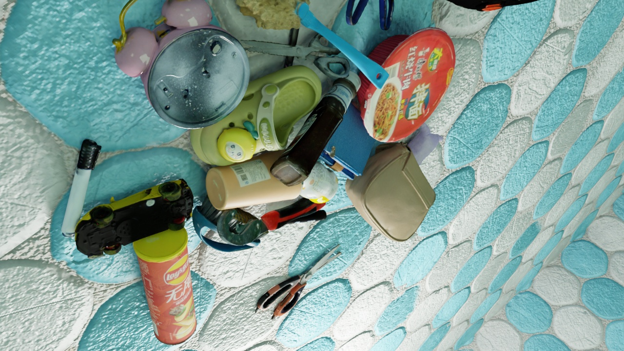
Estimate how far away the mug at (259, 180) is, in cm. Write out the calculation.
Edge pixels: (208, 198), (301, 183)
Actual size across the view ≈ 13.3 cm
Size in the image = √((301 - 208)² + (198 - 183)²) = 94 px
Focal length ≈ 450 px
Distance from the camera = focal length · actual size / size in the image = 450 · 13.3 / 94 = 63.7 cm
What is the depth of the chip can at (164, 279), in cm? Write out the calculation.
Edge pixels: (157, 233), (183, 342)
Actual size across the view ≈ 16.7 cm
Size in the image = √((183 - 157)² + (342 - 233)²) = 112 px
Distance from the camera = focal length · actual size / size in the image = 450 · 16.7 / 112 = 67.1 cm
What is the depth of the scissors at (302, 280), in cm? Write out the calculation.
Edge pixels: (255, 311), (341, 254)
Actual size across the view ≈ 21.9 cm
Size in the image = √((341 - 255)² + (311 - 254)²) = 103 px
Distance from the camera = focal length · actual size / size in the image = 450 · 21.9 / 103 = 95.7 cm
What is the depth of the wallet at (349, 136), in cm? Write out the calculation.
Edge pixels: (358, 111), (328, 165)
Actual size across the view ≈ 10.3 cm
Size in the image = √((358 - 328)² + (165 - 111)²) = 62 px
Distance from the camera = focal length · actual size / size in the image = 450 · 10.3 / 62 = 74.8 cm
